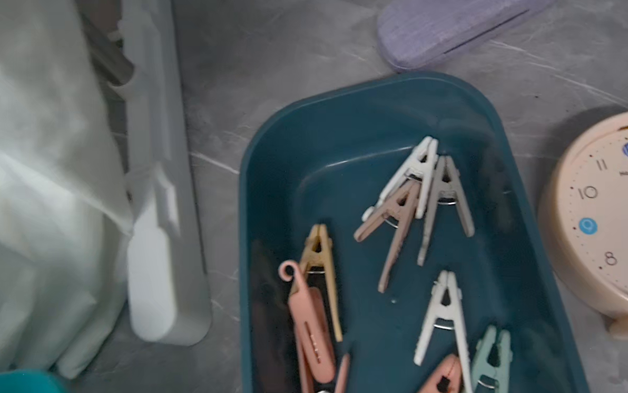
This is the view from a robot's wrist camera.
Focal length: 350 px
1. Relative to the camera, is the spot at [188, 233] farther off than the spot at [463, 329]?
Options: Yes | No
Yes
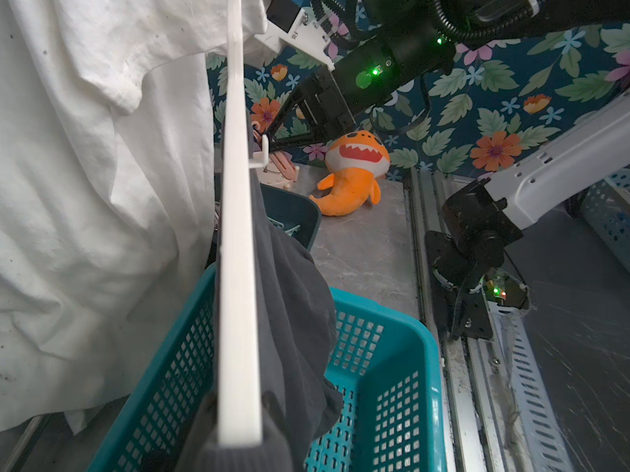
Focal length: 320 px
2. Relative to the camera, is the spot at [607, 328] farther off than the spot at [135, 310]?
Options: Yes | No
Yes
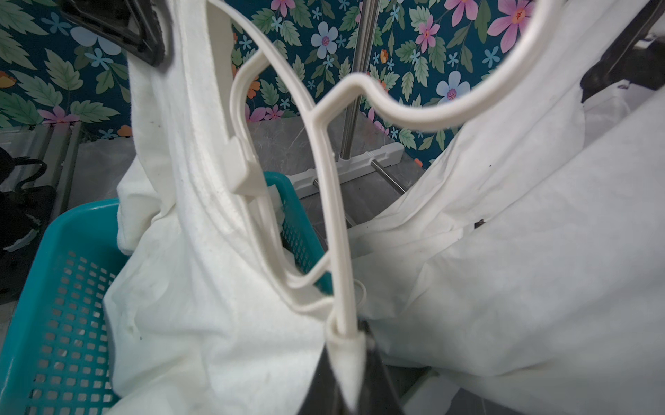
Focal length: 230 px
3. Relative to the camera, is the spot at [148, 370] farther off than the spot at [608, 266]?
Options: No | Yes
Yes
